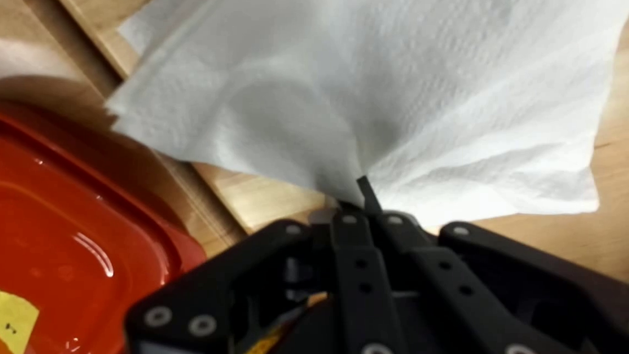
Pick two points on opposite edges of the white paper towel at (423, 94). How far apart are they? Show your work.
True span ≈ 16.9 cm
Endpoints: (115, 94), (607, 94)
Span in pixels = 607 − 115 = 492 px
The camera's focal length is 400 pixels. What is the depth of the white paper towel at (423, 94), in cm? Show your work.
Depth = focal length × true span / span in pixels = 400 × 16.9 / 492 = 13.7 cm
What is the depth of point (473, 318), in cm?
7.8
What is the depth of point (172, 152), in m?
0.153
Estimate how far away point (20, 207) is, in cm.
16.1
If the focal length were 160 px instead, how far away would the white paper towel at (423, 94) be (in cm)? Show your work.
Depth = focal length × true span / span in pixels = 160 × 16.9 / 492 = 5.5 cm
